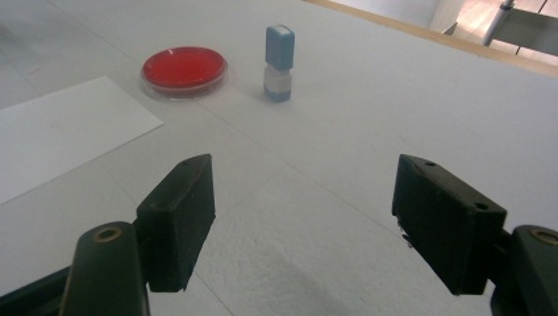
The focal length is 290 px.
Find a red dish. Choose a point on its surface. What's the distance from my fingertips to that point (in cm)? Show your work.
Where the fingertips would meet: pixel (301, 174), depth ≈ 11.2 cm
Red dish: pixel (183, 70), depth ≈ 26.9 cm
Ahead = object depth - fingertip depth = 26.9 - 11.2 = 15.7 cm
Right of the fingertips ≈ -9.8 cm
Down from the fingertips ≈ -8.9 cm
Total distance = √(ahead² + right² + down²) = √(15.7² + (-9.8)² + (-8.9)²) = 20.5 cm
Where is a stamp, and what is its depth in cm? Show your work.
Location: (279, 62)
Edges: (276, 102), (281, 25)
Apparent size = √((281 - 276)² + (102 - 25)²) = 77 px
Actual size ≈ 6.2 cm
Distance = focal length × actual size / apparent size = 290 × 6.2 / 77 = 23.4 cm
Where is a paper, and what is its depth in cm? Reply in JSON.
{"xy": [59, 132], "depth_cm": 21.9}
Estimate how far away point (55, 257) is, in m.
0.15
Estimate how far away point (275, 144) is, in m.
0.22
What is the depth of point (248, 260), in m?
0.15
